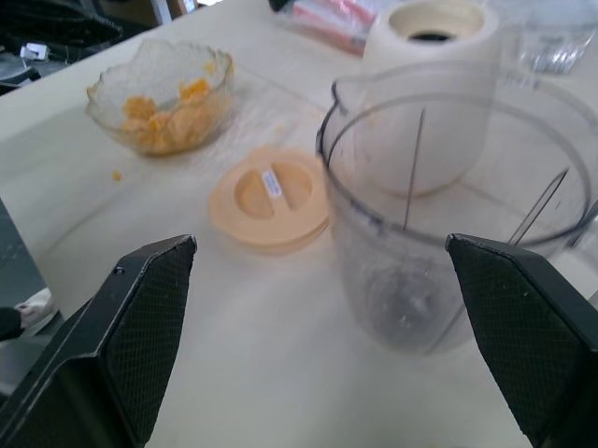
**Judging by depth only, is the surface at column 285, row 117 nearer to the viewer than the surface at column 497, row 335? Return a boolean.**
false

**What's the camera's distance to the surface at column 39, row 268? A rough figure will do. Answer in a sentence.**
From the viewpoint of this photo, the surface at column 39, row 268 is 35 centimeters away.

**i need the depth for the surface at column 246, row 207
A rough figure will do. Answer in a sentence.**
The surface at column 246, row 207 lies at roughly 35 centimeters from the camera.

**Would you say the surface at column 402, row 43 sits under 20 centimeters away from the camera? Return a boolean.**
false

**what is distance of the surface at column 482, row 296 to the camera
A rough figure will do. Answer in a sentence.**
From the lens, the surface at column 482, row 296 is about 8 centimeters away.

